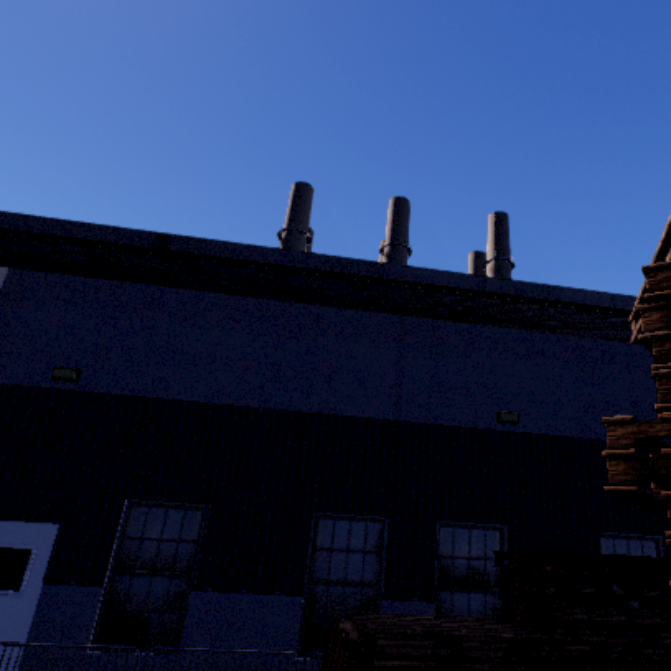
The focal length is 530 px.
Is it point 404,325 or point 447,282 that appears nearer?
point 447,282

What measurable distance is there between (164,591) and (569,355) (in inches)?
388

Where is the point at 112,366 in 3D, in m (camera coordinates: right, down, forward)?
(-4.45, 0.64, 11.68)

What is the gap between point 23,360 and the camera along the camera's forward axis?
38.3 feet

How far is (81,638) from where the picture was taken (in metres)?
9.83

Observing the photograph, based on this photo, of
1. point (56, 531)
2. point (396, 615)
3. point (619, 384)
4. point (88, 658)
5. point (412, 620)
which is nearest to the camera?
point (412, 620)

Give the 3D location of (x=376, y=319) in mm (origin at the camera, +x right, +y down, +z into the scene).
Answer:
(1038, -392, 12271)

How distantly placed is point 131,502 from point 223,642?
3.12 meters

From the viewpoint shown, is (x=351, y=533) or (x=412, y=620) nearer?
(x=412, y=620)

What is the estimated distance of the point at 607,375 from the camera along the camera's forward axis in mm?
11904

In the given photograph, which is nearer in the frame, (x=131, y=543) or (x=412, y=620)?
(x=412, y=620)

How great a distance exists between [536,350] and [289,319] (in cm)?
587

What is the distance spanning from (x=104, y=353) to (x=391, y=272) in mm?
8101

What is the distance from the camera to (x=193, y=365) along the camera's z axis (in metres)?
11.7

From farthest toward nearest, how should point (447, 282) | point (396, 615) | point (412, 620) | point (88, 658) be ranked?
point (88, 658)
point (396, 615)
point (412, 620)
point (447, 282)

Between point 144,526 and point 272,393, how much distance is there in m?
3.41

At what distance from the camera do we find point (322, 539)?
34.8 ft

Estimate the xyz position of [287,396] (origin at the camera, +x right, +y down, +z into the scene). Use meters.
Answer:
(-0.93, 1.29, 11.53)

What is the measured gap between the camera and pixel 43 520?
10547 millimetres

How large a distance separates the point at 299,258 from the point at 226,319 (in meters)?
6.69

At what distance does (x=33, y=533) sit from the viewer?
34.6 ft

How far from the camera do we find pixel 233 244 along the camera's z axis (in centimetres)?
579

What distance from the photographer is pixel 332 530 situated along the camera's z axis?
1066 centimetres
